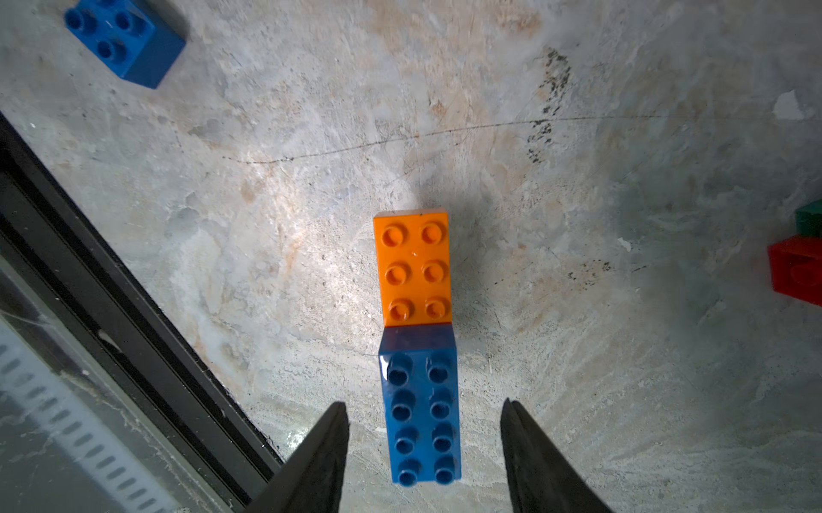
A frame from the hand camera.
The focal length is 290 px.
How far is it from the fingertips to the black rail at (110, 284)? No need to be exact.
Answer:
223 millimeters
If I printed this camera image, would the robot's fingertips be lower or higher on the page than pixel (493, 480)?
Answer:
higher
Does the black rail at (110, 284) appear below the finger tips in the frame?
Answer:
no
